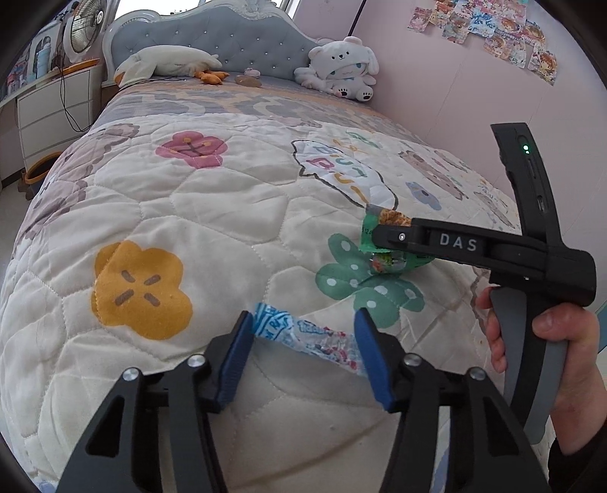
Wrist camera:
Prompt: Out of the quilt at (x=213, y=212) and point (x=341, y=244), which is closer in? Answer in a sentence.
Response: Of the quilt at (x=213, y=212) and point (x=341, y=244), nearest the camera position is the quilt at (x=213, y=212).

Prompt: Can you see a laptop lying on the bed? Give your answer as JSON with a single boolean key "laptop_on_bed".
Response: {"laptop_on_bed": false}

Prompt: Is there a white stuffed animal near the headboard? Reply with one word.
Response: Yes

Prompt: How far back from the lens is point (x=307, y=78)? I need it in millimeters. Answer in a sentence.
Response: The camera sees point (x=307, y=78) at a depth of 1440 millimeters.

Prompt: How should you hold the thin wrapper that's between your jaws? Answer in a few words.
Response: Pinch it gently but firmly

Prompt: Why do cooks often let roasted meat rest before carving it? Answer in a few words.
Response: So it keeps its juices

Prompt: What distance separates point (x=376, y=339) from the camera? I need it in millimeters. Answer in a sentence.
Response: The distance from the camera to point (x=376, y=339) comes out to 91 millimeters.

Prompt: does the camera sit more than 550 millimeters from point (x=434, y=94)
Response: yes

